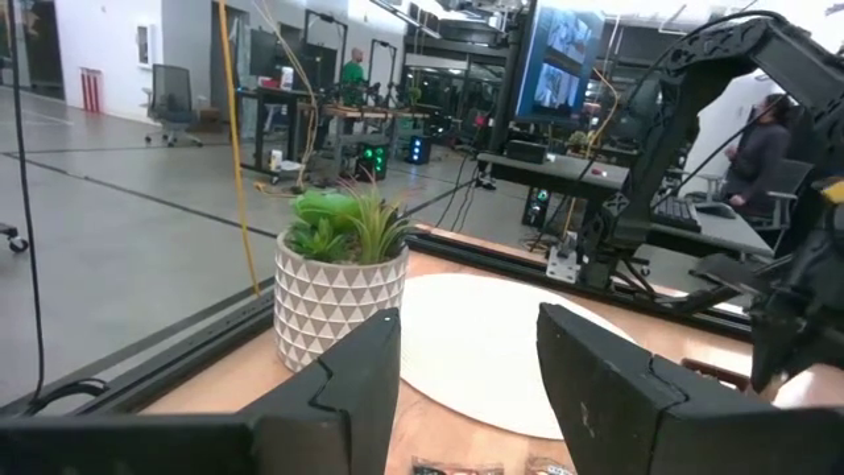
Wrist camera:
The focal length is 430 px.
For the white disc to get to the potted plant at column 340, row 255, it must be dragged across the image to the left.
the on-screen vertical direction for getting the potted plant to the white disc is down
